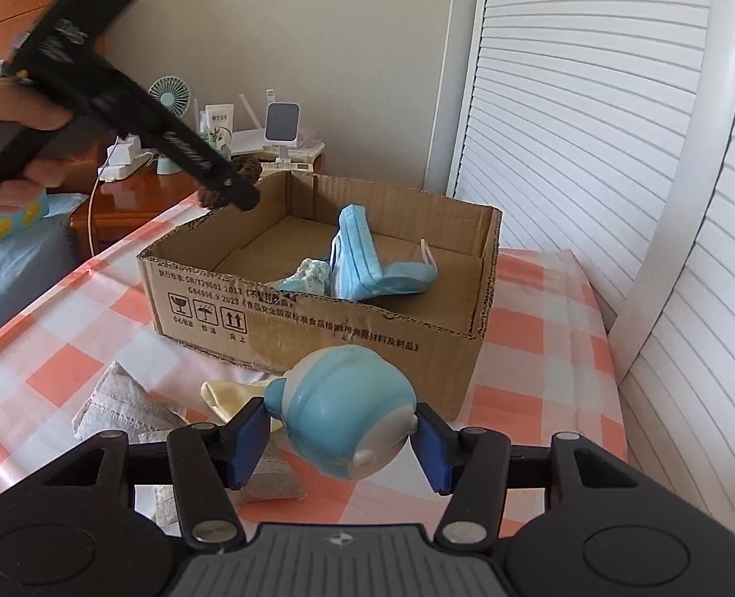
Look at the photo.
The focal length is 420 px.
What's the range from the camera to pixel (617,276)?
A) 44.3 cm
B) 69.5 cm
A
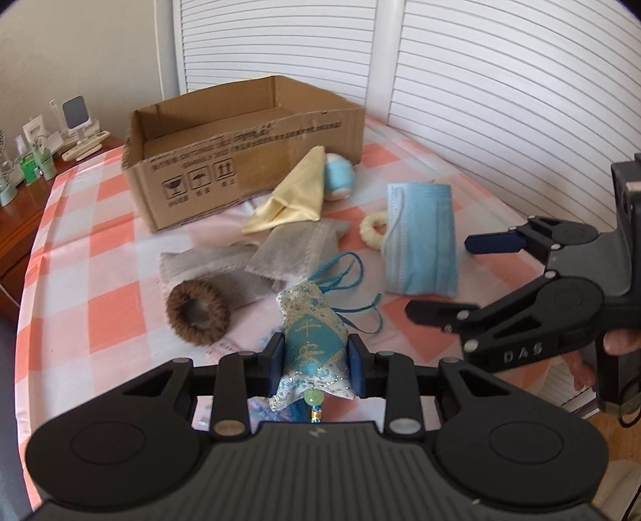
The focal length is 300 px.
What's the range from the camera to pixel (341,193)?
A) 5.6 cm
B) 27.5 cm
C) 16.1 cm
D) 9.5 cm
B
